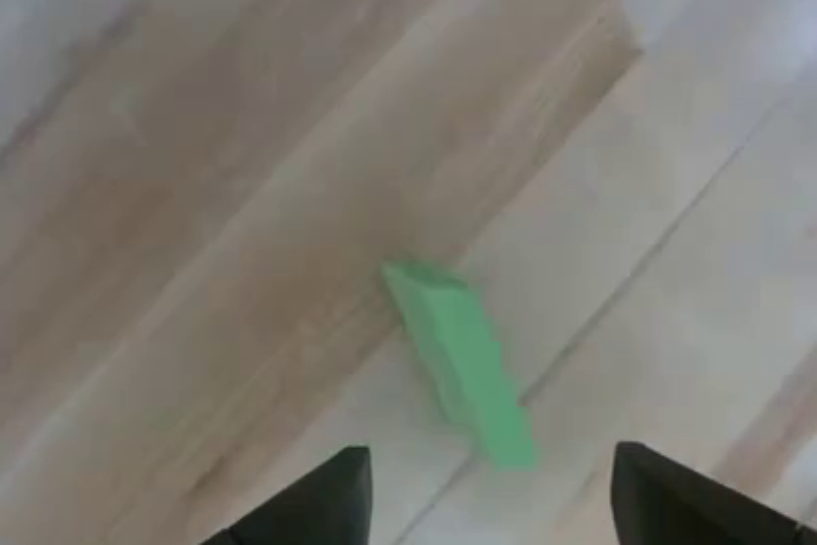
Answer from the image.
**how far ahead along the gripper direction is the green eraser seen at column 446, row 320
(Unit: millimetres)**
39

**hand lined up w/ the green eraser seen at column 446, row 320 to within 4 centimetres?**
Yep.

